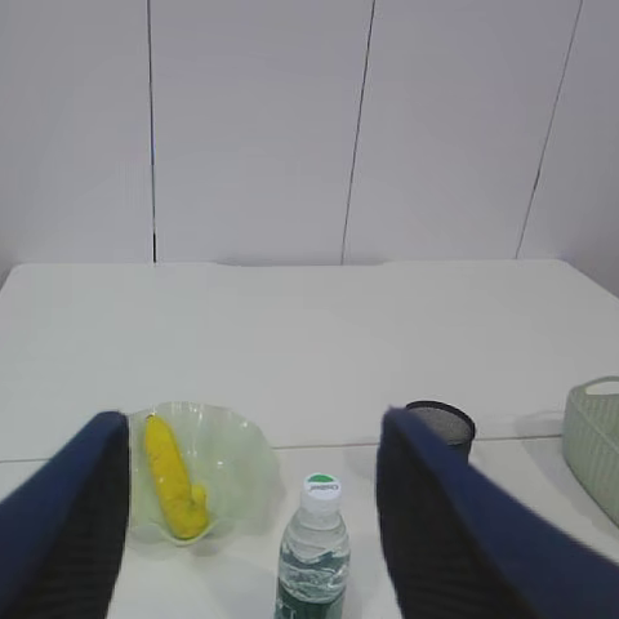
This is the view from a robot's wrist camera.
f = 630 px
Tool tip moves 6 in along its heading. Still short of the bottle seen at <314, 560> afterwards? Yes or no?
Yes
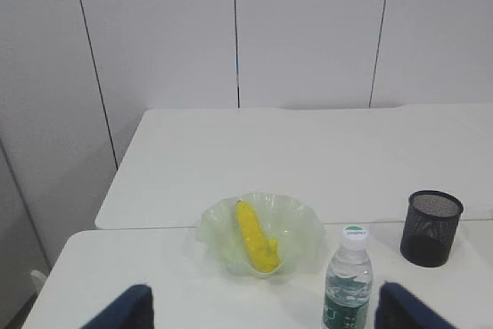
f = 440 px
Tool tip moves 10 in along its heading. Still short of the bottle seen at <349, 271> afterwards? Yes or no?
Yes
